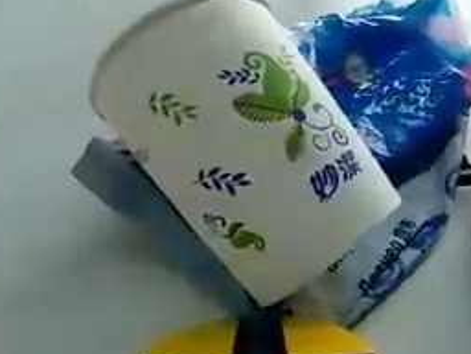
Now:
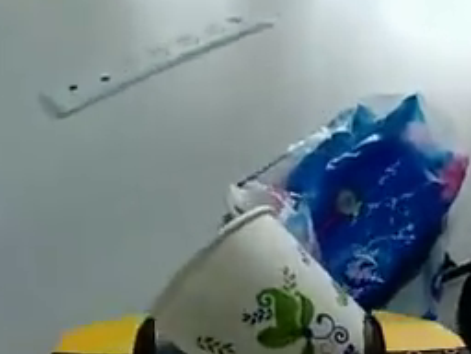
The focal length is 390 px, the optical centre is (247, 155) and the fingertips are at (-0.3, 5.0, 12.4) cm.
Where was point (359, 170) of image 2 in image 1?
[373, 47]
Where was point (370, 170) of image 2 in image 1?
[384, 52]
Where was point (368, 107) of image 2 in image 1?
[391, 1]
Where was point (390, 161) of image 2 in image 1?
[408, 47]
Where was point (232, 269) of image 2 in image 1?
[212, 31]
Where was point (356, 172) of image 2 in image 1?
[369, 46]
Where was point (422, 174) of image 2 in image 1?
[443, 64]
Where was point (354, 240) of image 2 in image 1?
[357, 110]
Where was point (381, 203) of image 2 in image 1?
[393, 83]
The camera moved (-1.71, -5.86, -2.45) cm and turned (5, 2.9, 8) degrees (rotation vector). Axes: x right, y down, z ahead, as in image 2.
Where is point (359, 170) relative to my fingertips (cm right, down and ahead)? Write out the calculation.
Match in image 1: (373, 47)
Lens distortion: too large to triangulate
Depth ≈ 22.1 cm
Right of the camera ≈ 6.5 cm
Down from the camera ≈ 0.9 cm
Offset = (right, down, depth) − fingertips = (6.5, 0.9, 22.1) − (-0.3, 5.0, 12.4) = (6.8, -4.1, 9.7) cm
Between the fingers? no
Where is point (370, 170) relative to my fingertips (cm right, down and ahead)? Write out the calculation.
Match in image 1: (384, 52)
Lens distortion: too large to triangulate
Depth ≈ 22.3 cm
Right of the camera ≈ 7.3 cm
Down from the camera ≈ 0.9 cm
Offset = (right, down, depth) − fingertips = (7.3, 0.9, 22.3) − (-0.3, 5.0, 12.4) = (7.6, -4.1, 9.9) cm
Between the fingers? no
